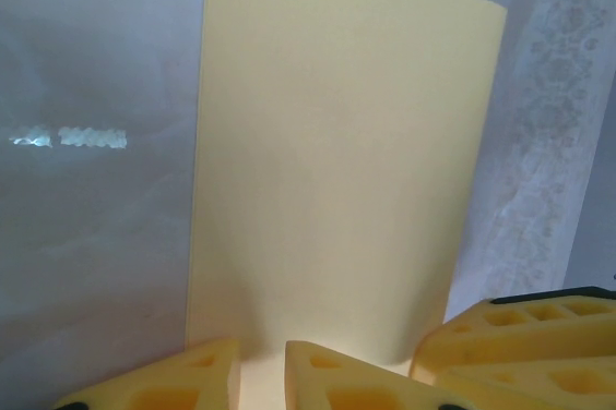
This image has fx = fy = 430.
[request] Along the tool's pointing axis, how far past the tip is the sheet near (x=343, y=178)?
Options: 6.8 centimeters | 3.4 centimeters | 13.4 centimeters | 1.7 centimeters
[reply] 3.4 centimeters
[request] Find the gripper displacement, left-right and up-down in the camera view, that aligns it with the sheet near (x=343, y=178).
Options: right by 2.1 centimeters / down by 2.9 centimeters | left by 2.1 centimeters / up by 2.9 centimeters | left by 2.1 centimeters / down by 2.9 centimeters | right by 2.1 centimeters / up by 2.9 centimeters
[reply] right by 2.1 centimeters / up by 2.9 centimeters
